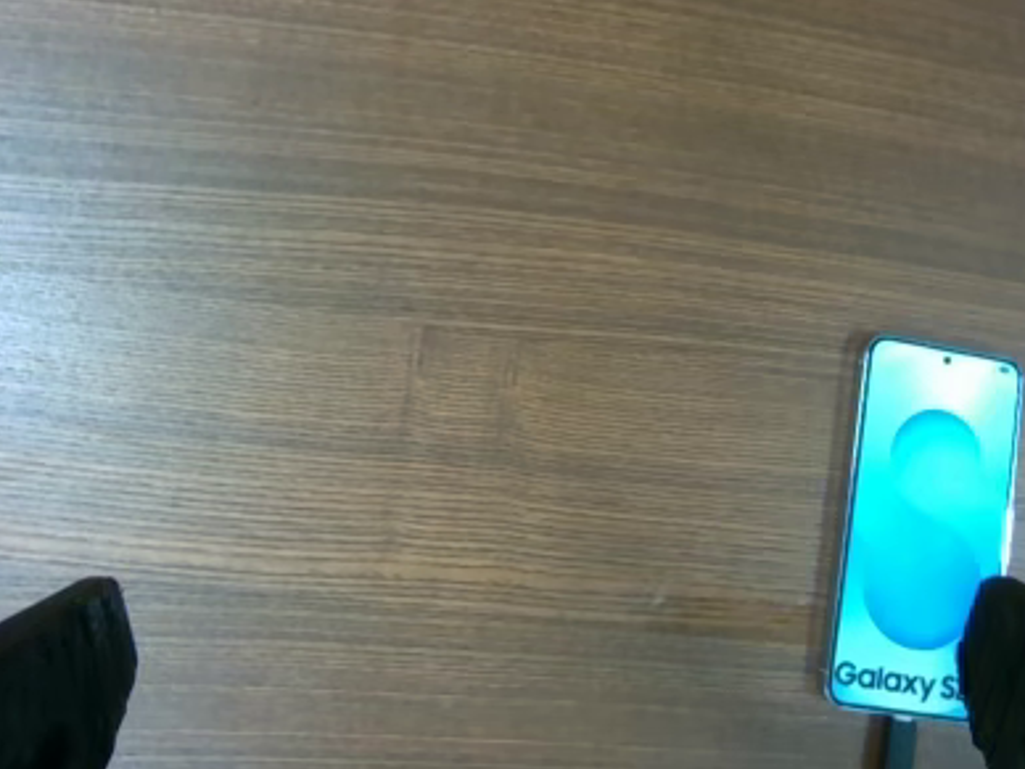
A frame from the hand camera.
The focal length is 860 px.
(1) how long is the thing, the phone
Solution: around 145 mm
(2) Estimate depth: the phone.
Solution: around 343 mm
